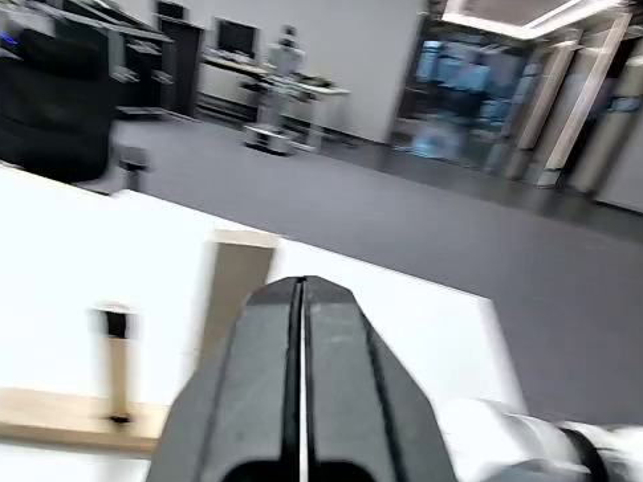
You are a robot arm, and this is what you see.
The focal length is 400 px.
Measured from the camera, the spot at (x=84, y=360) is 36.7 centimetres away.
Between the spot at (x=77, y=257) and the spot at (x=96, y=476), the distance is 31.0 centimetres.
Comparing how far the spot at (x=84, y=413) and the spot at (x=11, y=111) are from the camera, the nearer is the spot at (x=84, y=413).
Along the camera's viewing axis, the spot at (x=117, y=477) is 28.3 centimetres out.
